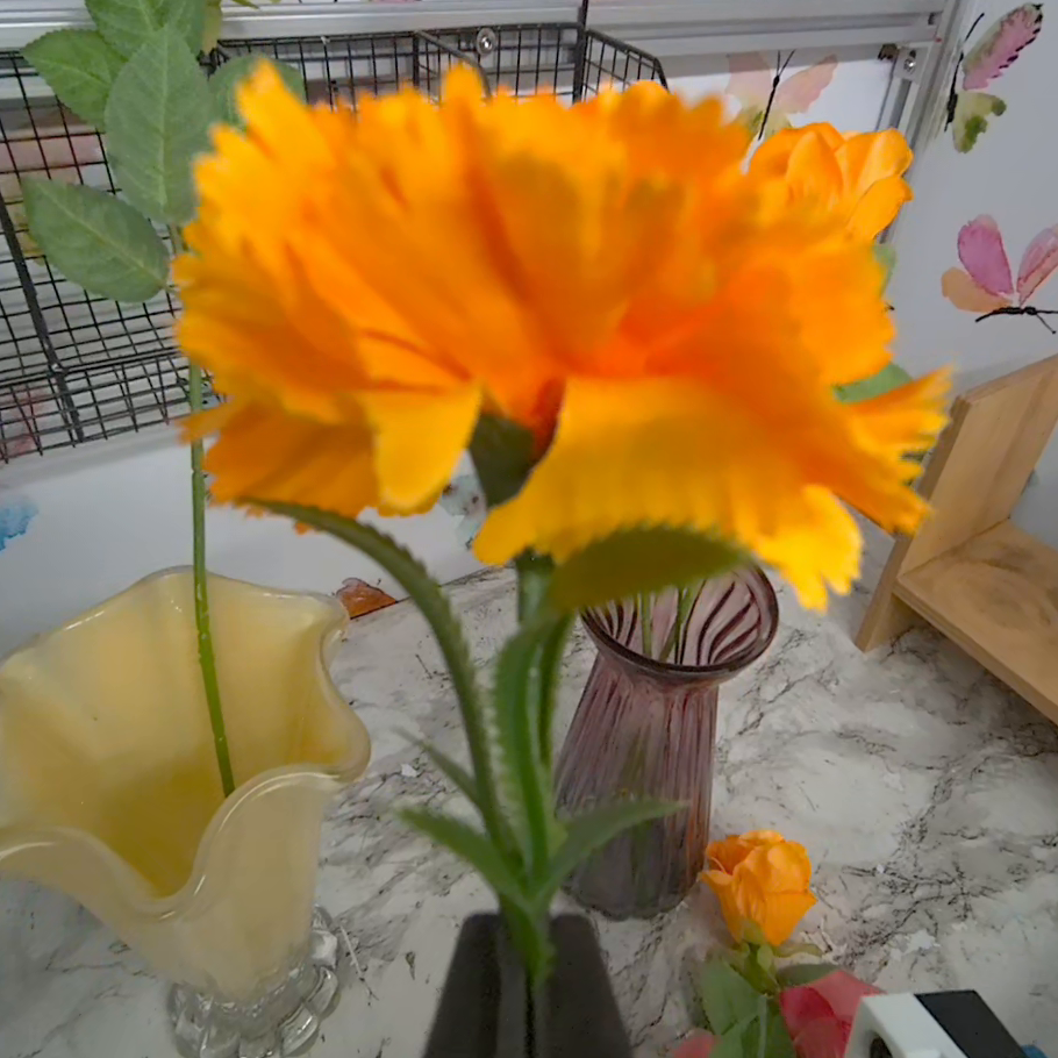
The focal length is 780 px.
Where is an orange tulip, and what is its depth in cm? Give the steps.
Location: (758, 865)
Edge pixels: (717, 901), (810, 876)
Size in the image = sqrt((810 - 717)^2 + (901 - 876)^2) = 96 px
Real size: about 5.4 cm
Distance = focal length * real size / size in the image = 780 * 5.4 / 96 = 43.9 cm
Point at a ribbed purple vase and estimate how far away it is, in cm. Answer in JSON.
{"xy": [642, 730], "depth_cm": 37.8}
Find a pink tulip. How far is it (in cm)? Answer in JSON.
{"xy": [813, 1006], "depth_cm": 39.9}
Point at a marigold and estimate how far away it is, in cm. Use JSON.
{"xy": [534, 259], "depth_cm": 6.5}
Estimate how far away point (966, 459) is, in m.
0.56
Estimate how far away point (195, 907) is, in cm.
26.3
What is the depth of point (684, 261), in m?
0.07
